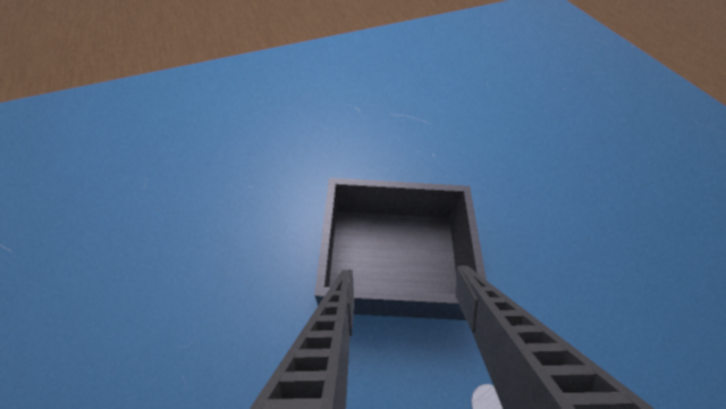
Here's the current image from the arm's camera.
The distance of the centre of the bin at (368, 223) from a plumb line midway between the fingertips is 4.5 centimeters.
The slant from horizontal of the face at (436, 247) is 0°.
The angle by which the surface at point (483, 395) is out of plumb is 90°.
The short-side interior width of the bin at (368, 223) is 7.4 centimeters.
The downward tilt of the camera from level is 58°.
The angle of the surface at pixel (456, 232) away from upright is 1°.
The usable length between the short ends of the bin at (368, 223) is 9.2 centimeters.
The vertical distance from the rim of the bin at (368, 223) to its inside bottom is 3.9 centimeters.
